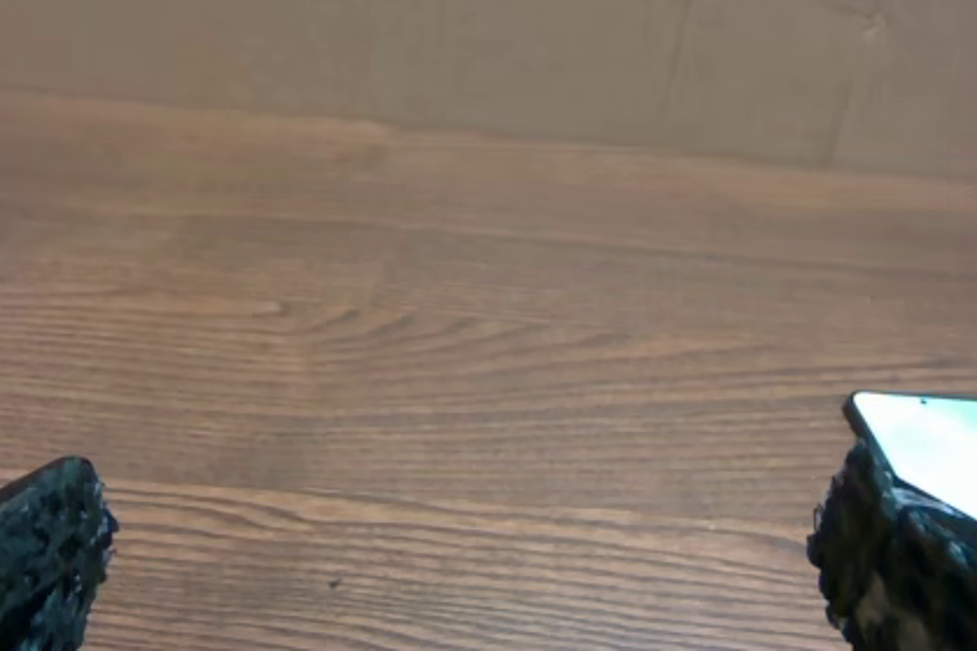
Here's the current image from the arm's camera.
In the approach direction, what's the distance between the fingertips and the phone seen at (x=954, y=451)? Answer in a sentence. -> The gripper's remaining advance to be level with the phone seen at (x=954, y=451) is 194 mm.
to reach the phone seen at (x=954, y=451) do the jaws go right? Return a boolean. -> true
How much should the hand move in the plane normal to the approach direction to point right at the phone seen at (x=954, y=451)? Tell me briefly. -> Go 219 mm to the right and 168 mm down.
